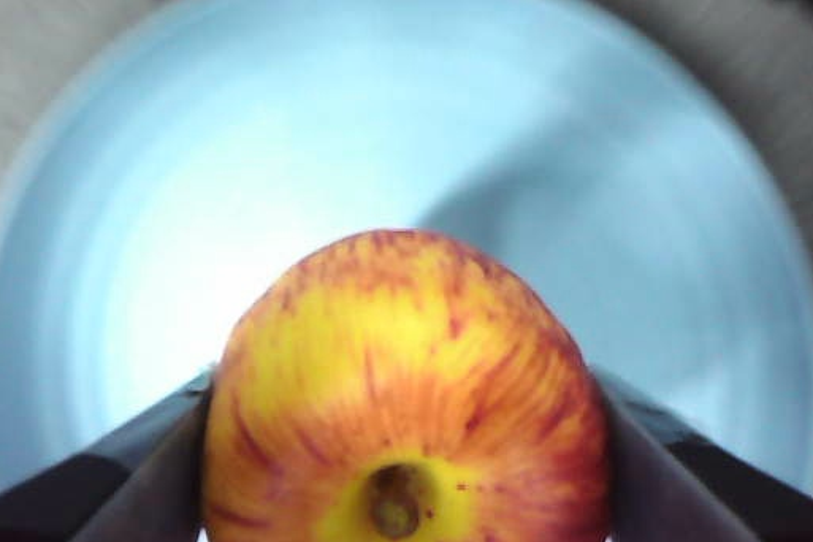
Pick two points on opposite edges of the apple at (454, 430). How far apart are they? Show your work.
Real size ≈ 6.0 cm
Edges: (207, 429), (606, 432)
Size in the image = √((606 - 207)² + (432 - 429)²) = 399 px
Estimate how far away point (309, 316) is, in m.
0.100
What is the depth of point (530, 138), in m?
0.178
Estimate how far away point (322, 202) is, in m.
0.187
